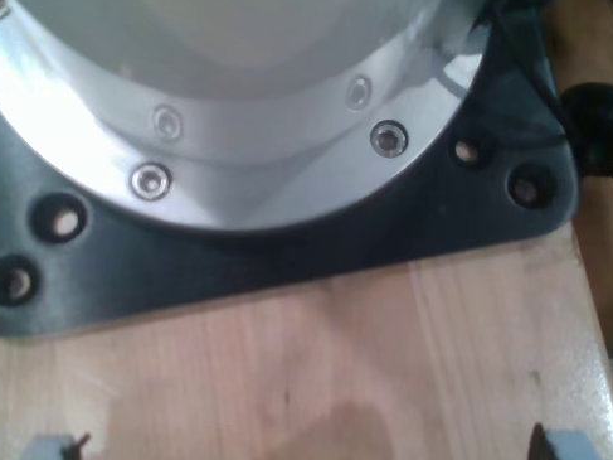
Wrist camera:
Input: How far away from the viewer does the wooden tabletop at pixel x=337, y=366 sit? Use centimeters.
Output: 18.2
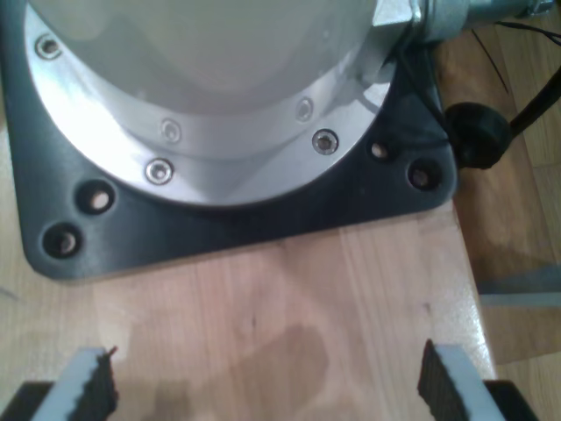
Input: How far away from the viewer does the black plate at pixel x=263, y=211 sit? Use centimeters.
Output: 18.2
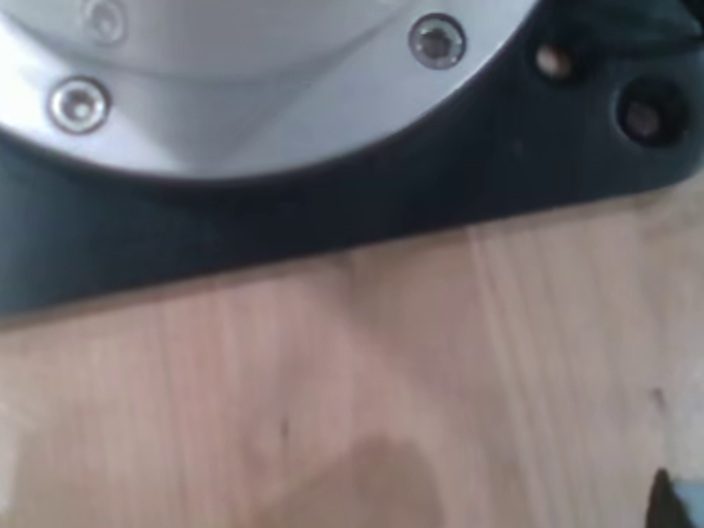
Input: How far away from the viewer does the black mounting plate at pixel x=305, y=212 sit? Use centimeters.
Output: 18.2
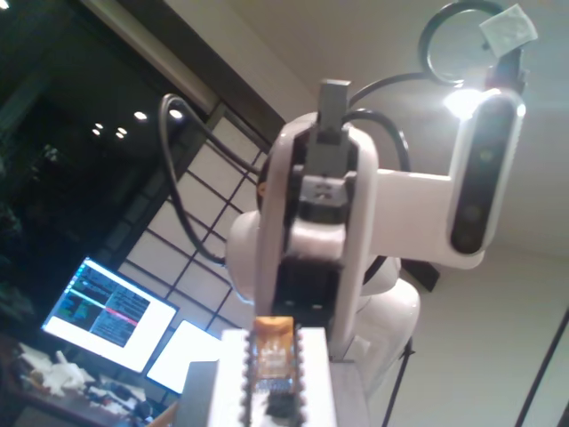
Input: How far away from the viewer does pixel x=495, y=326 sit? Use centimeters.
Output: 323.3
